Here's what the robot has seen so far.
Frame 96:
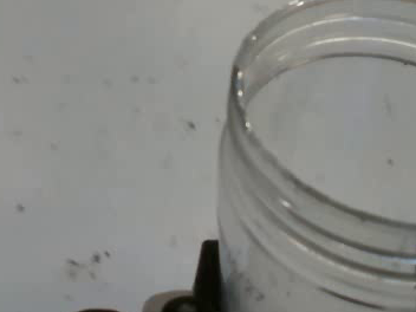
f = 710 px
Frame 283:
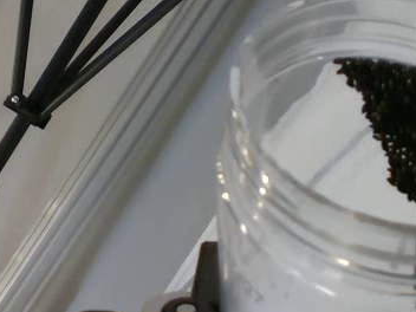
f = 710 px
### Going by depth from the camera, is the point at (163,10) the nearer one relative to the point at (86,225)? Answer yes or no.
Yes.

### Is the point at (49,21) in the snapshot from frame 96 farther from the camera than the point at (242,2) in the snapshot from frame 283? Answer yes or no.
No.

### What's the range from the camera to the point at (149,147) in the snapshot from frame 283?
118 cm.

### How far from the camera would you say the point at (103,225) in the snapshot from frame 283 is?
119 cm.

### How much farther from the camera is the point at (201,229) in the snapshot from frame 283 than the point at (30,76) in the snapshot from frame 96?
52 cm.

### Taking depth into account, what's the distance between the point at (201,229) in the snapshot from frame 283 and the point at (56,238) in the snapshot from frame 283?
34 cm.

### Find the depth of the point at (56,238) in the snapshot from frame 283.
120 cm.

